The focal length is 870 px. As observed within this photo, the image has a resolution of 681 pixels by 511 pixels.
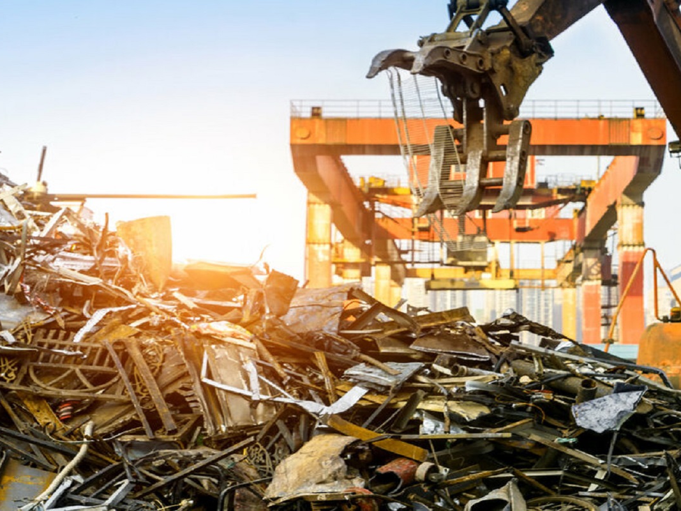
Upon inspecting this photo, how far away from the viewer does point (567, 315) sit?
29.6m

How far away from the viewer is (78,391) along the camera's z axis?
6.35 m

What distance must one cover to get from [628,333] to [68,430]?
20.1m

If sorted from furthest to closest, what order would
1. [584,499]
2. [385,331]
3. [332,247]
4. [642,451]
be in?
[332,247] → [385,331] → [642,451] → [584,499]

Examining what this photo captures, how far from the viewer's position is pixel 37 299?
751 cm

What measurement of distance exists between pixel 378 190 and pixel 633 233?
7944mm

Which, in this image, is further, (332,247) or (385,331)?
(332,247)

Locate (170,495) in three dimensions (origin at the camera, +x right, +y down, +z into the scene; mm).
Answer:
(-1048, 1485, 5401)

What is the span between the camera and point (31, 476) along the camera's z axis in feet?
18.3

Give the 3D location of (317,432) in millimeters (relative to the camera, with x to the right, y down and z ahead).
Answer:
(-153, 1183, 5827)

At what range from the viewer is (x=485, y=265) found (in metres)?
24.9

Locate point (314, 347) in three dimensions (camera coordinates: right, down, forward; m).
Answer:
(-0.22, 0.78, 7.38)

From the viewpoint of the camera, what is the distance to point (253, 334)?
7.49 metres

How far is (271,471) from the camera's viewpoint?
18.7 ft

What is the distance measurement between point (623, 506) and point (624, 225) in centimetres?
1839

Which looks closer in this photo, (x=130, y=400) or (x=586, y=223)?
(x=130, y=400)

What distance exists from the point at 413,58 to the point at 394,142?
14.8m

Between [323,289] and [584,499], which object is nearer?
[584,499]

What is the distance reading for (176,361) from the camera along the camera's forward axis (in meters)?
6.75

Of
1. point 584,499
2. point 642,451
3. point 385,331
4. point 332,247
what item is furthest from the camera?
point 332,247

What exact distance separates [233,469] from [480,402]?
1811 millimetres

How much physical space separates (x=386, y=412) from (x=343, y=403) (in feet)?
1.11

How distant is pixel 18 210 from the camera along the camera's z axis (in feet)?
35.4
